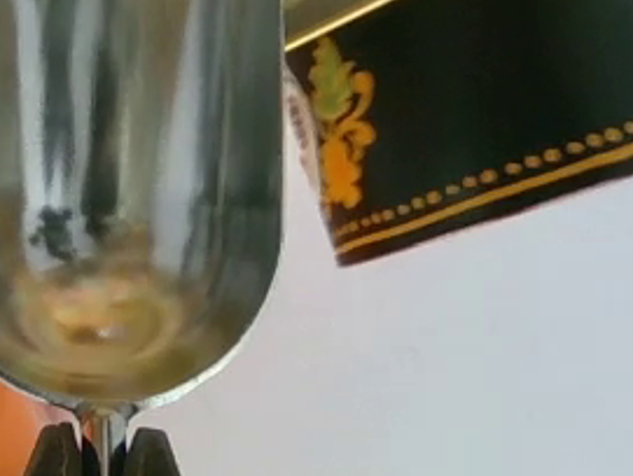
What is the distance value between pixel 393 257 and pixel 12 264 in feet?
1.328

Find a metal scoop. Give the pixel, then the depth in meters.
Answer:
(96, 85), 0.122 meters

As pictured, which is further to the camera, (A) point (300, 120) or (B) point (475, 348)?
(B) point (475, 348)

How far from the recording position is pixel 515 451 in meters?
0.500

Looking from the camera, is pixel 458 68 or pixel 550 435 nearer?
pixel 458 68

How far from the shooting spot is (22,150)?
0.403ft

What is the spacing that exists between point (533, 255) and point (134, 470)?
1.323 feet

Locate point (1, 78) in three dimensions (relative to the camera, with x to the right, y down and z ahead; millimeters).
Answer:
(-43, -22, 123)

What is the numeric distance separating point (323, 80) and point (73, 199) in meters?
0.122

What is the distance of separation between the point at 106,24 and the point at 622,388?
16.32 inches

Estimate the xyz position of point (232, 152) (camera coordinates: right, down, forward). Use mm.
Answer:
(-11, -11, 122)

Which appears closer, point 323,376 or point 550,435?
point 550,435

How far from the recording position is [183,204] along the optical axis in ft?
0.399

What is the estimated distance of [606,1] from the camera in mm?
217

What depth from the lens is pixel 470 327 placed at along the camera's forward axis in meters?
0.506

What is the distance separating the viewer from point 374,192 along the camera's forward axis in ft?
0.757

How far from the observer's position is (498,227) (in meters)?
0.499

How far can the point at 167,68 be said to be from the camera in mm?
122
